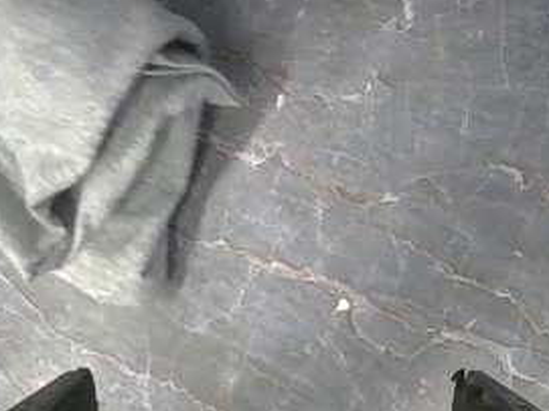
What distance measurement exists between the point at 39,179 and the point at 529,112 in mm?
169

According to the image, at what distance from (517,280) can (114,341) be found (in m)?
0.17

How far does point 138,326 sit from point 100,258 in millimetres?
38

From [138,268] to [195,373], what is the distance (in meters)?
0.05

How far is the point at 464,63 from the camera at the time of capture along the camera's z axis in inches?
10.76

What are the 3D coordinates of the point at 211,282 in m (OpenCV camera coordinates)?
(-0.025, 0.031, 0.317)

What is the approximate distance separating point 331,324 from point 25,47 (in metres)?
0.15

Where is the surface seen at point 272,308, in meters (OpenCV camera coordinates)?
(-0.001, 0.041, 0.310)

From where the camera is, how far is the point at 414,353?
29.4cm

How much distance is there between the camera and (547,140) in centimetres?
26.8

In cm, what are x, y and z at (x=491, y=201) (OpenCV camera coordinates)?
(7.6, -0.1, 27.7)

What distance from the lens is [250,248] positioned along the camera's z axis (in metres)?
0.31

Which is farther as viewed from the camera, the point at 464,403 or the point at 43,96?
the point at 43,96

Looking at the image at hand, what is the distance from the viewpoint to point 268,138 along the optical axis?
30.0 cm

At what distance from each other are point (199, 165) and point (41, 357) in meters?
0.12

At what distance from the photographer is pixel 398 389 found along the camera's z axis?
0.30 metres

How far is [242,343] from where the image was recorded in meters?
0.32

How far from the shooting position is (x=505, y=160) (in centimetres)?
27.3

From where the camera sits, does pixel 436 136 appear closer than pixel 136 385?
Yes

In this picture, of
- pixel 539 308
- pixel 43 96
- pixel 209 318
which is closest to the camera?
pixel 43 96

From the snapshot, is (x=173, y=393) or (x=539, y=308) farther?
(x=173, y=393)

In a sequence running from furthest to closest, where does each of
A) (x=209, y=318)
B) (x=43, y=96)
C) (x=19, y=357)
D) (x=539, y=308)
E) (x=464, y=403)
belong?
(x=19, y=357) > (x=209, y=318) > (x=539, y=308) > (x=43, y=96) > (x=464, y=403)

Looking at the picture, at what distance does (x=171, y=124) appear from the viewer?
11.37 inches
